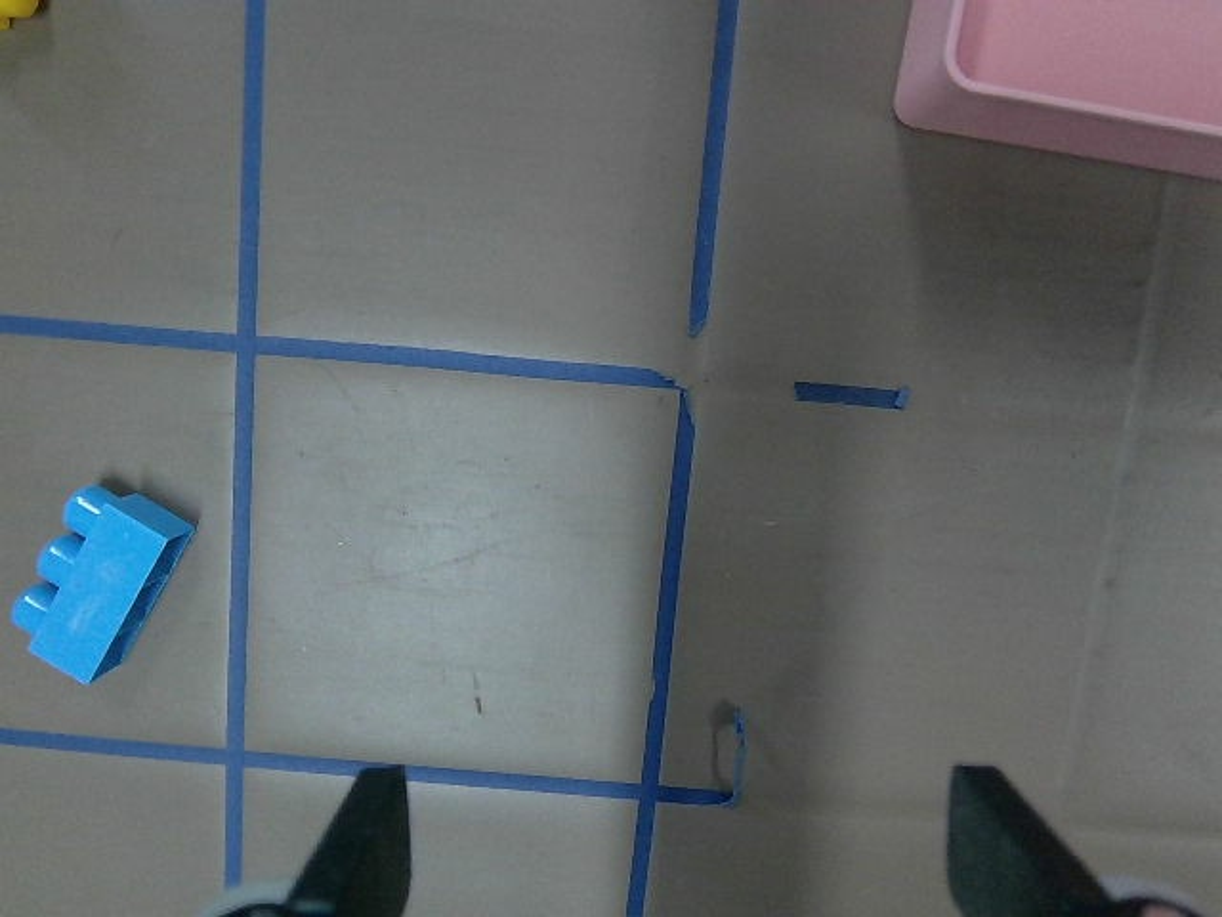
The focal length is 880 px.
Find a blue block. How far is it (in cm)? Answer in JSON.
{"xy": [102, 581], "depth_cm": 46.8}
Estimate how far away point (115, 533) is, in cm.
46.2
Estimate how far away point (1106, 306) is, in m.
0.47
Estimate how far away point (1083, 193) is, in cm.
46.0
